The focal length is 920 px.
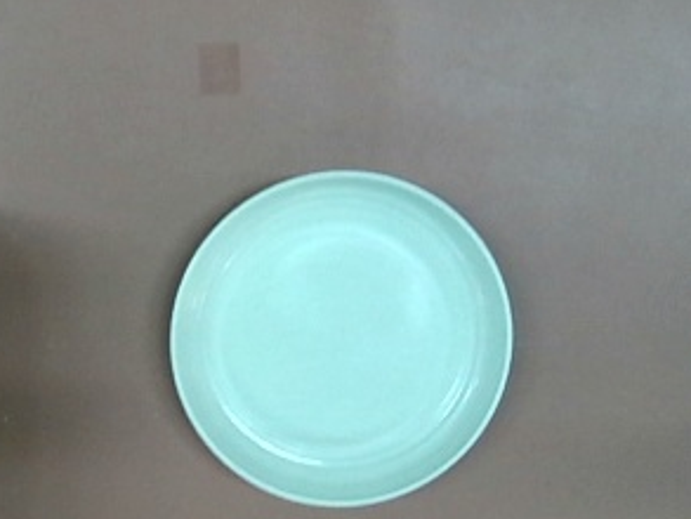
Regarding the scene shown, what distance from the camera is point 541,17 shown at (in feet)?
1.83

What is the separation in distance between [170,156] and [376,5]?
14.9cm

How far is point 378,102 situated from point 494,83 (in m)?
0.07

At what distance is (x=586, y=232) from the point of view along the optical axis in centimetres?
57.6

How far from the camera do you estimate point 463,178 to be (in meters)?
0.56

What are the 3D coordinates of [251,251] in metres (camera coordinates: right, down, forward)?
(-0.056, -0.005, 0.538)

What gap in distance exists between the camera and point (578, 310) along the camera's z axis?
0.58 metres

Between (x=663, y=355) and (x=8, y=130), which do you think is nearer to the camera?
(x=8, y=130)

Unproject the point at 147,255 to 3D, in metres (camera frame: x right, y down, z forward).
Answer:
(-0.120, -0.002, 0.541)

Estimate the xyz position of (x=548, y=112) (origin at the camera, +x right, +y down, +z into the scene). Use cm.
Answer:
(11.7, -8.7, 56.5)

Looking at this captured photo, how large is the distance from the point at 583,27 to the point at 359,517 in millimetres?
324

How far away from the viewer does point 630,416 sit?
1.944 ft

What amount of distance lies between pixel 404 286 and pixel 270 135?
120 millimetres

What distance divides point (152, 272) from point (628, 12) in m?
0.32

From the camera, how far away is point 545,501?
0.59m

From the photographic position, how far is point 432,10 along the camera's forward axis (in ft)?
1.80

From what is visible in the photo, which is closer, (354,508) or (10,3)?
(10,3)

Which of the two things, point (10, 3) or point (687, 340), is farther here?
point (687, 340)

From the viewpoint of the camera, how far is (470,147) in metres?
0.56

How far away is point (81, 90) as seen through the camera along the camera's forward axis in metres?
0.53

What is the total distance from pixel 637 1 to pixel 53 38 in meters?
0.34
